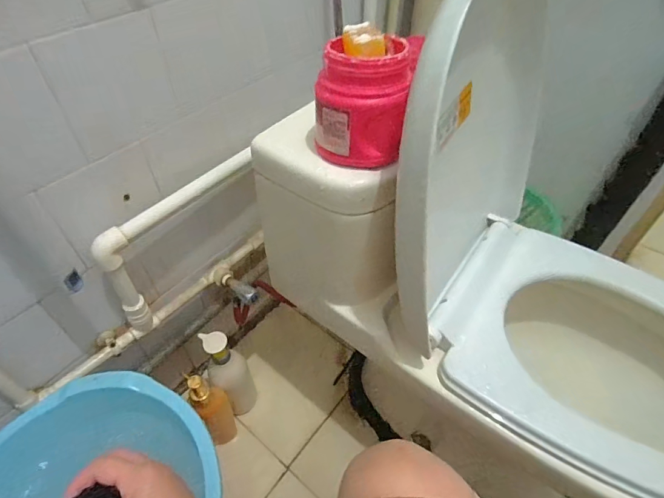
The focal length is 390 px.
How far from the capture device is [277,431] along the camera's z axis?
0.854 metres

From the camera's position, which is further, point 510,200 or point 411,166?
point 510,200

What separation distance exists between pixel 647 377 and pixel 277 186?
0.632 meters

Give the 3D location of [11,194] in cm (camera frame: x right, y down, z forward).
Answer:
(-37.9, -6.5, 42.8)

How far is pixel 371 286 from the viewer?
0.519 m

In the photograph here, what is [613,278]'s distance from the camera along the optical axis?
62.5 cm

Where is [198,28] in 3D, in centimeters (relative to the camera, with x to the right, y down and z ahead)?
(-19.0, -31.1, 53.1)

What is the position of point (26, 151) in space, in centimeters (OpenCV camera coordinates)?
(-35.7, -11.3, 42.3)

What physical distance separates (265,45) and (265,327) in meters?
0.646

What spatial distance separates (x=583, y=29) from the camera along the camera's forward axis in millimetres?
890

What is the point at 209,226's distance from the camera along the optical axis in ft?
2.460

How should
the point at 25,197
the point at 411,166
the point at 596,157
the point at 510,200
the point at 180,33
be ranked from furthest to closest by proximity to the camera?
1. the point at 596,157
2. the point at 510,200
3. the point at 180,33
4. the point at 25,197
5. the point at 411,166

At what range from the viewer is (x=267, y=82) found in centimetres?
66.6

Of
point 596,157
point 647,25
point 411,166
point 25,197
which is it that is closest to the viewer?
point 411,166

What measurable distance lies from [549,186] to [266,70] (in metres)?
0.835

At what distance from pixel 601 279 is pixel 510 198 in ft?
0.599

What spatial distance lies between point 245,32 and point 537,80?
428 millimetres

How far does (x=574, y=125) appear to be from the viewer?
98.5cm

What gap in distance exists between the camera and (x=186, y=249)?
732mm

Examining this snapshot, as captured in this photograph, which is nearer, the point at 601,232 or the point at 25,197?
the point at 25,197

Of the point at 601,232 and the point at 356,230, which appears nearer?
the point at 356,230

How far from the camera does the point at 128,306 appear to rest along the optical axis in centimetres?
60.2

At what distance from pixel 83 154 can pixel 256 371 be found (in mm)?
656
